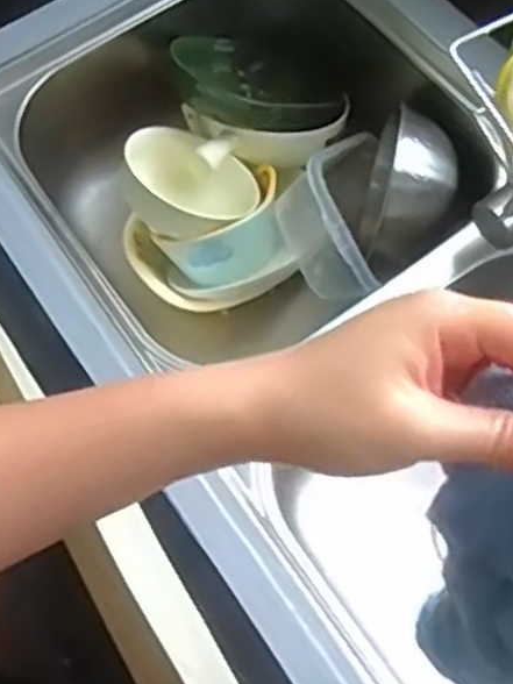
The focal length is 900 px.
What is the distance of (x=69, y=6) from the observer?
30.94 inches

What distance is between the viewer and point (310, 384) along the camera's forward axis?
1.040 feet

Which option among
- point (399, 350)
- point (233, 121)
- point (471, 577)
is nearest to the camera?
point (399, 350)

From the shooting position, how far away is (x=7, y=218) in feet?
2.397

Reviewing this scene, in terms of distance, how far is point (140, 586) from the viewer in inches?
22.81

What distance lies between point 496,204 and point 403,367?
39.4cm

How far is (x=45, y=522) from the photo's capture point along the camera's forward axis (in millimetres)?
342

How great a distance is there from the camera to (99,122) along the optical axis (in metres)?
0.854

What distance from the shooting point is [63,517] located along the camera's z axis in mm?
343

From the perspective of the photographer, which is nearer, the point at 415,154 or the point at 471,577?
the point at 471,577

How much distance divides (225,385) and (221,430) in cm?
1.6

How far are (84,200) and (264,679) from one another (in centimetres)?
49.4

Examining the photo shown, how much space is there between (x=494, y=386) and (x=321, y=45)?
0.649m

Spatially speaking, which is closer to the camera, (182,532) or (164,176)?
(182,532)

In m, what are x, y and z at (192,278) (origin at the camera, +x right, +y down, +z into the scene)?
(-0.059, -0.059, 0.819)

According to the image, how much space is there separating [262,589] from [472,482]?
0.997 ft

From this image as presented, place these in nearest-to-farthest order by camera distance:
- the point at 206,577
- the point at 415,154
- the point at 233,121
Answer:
the point at 206,577
the point at 415,154
the point at 233,121

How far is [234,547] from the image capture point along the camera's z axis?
0.614 m

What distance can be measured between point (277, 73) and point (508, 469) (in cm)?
68.3

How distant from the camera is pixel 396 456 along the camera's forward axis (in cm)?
31.9

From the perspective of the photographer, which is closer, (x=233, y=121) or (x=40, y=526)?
(x=40, y=526)

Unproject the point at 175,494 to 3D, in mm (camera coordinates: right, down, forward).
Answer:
(-55, 99, 607)

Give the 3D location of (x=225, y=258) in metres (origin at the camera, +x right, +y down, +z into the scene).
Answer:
(-0.029, -0.076, 0.811)
